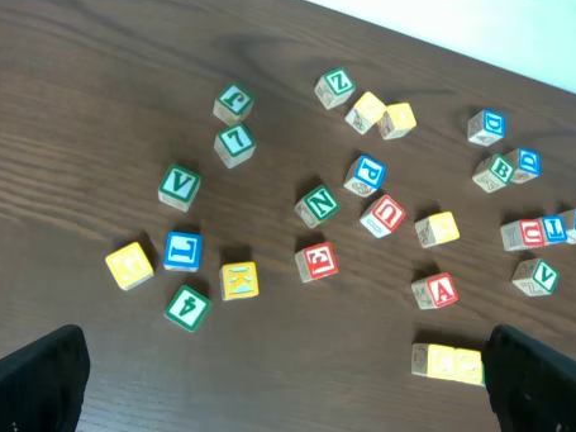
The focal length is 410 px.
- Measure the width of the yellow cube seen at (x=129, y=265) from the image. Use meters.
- 0.031m
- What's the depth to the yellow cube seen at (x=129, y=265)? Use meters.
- 0.351m
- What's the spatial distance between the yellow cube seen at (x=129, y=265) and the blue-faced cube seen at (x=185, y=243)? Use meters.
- 0.050m
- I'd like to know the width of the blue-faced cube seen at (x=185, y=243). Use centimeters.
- 3.0cm
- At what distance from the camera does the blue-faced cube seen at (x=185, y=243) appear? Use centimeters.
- 36.7cm
